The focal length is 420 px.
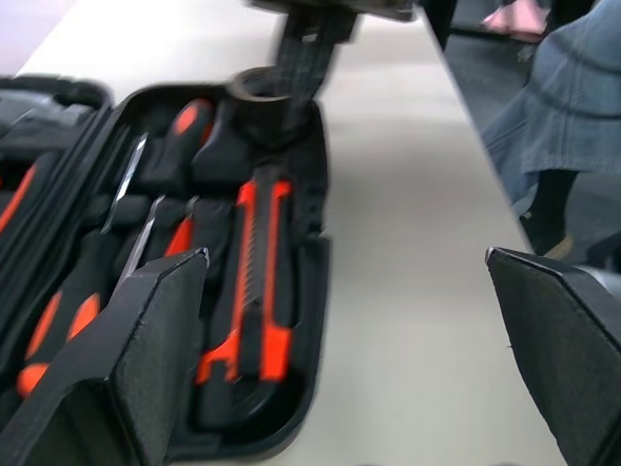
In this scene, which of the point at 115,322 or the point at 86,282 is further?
the point at 86,282

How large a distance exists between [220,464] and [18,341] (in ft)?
0.330

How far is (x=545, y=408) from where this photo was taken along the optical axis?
0.077 meters

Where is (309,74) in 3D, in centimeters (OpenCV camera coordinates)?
(-0.1, -9.5, 25.0)

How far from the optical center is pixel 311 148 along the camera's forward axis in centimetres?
26.3

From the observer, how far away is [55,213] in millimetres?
218

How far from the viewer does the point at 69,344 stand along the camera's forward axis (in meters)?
0.063

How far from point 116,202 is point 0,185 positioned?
7.9 centimetres

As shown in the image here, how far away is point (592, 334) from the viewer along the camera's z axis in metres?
0.066

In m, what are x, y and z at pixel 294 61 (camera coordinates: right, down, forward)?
(-0.009, -0.101, 0.248)

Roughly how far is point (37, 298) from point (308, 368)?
12.7 centimetres

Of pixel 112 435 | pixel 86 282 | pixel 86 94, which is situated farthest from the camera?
pixel 86 94

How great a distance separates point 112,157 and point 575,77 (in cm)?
89.8

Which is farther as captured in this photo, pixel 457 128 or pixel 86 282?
pixel 457 128

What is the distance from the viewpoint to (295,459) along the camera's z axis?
6.67 inches

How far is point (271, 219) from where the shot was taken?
0.745 feet

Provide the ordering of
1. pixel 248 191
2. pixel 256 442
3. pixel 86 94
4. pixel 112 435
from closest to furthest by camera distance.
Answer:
pixel 112 435 < pixel 256 442 < pixel 248 191 < pixel 86 94

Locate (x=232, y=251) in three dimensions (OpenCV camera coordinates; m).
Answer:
(-0.039, 0.009, 0.212)

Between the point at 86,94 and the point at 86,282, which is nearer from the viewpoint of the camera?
the point at 86,282

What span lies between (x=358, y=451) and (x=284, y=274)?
0.086 meters

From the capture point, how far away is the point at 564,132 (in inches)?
33.28

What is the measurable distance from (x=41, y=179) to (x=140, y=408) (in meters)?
0.218

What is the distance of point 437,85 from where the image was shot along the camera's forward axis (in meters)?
0.367
